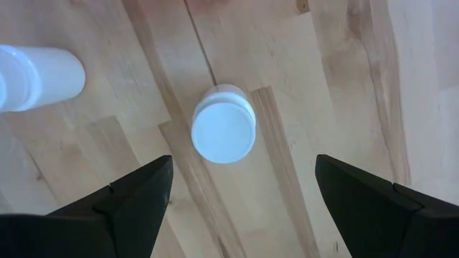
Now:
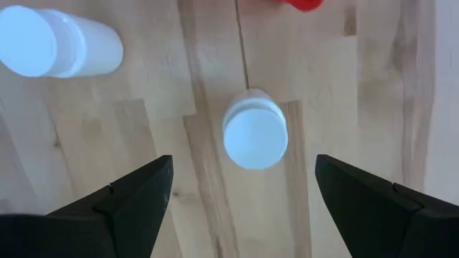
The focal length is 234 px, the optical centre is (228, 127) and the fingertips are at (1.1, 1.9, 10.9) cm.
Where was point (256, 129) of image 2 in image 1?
[221, 123]
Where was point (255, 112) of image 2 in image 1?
[216, 107]
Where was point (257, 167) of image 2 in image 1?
[231, 160]
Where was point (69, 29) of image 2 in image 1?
[17, 62]
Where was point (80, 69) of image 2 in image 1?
[38, 100]
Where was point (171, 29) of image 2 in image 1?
[127, 40]
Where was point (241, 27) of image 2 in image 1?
[195, 25]
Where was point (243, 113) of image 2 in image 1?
[205, 110]
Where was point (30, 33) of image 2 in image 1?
out of view
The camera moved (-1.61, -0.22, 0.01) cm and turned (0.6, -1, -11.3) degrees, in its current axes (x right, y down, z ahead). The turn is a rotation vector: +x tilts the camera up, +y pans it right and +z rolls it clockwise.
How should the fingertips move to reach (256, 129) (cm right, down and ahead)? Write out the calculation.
In image 1: (221, 123)
Lens distortion: small
Without the rotation = (221, 123) rotated by (-0.6, 1, 11.3) degrees = (226, 125)
Parallax in x = 226 − 256 = -30 px
Pixels from centre = 226 − 228 = -2 px
Depth = (focal length × move right − pixels from centre × move ahead) ÷ parallax = (234 × (-1.61) − (-2) × 0.01) ÷ (-30) = (-376.74 − (-0.02)) ÷ (-30) = -376.72 ÷ (-30) = 12.6 cm
Right of the camera = (x − centre x) × depth ÷ focal length = (256 − 228) × 12.6 ÷ 234 = 1.5 cm
Down from the camera = (y − centre y) × depth ÷ focal length = (129 − 127) × 12.6 ÷ 234 = 0.1 cm
From the fingertips = (right, down, depth) − fingertips = (1.5, 0.1, 12.6) − (1.1, 1.9, 10.9) = (0.4, -1.8, 1.7) cm
Between the fingers? no
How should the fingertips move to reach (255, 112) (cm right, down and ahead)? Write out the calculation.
In image 1: (216, 107)
Lens distortion: small
Without the rotation = (216, 107) rotated by (-0.6, 1, 11.3) degrees = (224, 108)
Parallax in x = 224 − 255 = -31 px
Pixels from centre = 224 − 228 = -4 px
Depth = (focal length × move right − pixels from centre × move ahead) ÷ parallax = (234 × (-1.61) − (-4) × 0.01) ÷ (-31) = (-376.74 − (-0.04)) ÷ (-31) = -376.7 ÷ (-31) = 12.2 cm
Right of the camera = (x − centre x) × depth ÷ focal length = (255 − 228) × 12.2 ÷ 234 = 1.4 cm
Down from the camera = (y − centre y) × depth ÷ focal length = (112 − 127) × 12.2 ÷ 234 = -0.8 cm
From the fingertips = (right, down, depth) − fingertips = (1.4, -0.8, 12.2) − (1.1, 1.9, 10.9) = (0.3, -2.7, 1.3) cm
Between the fingers? no
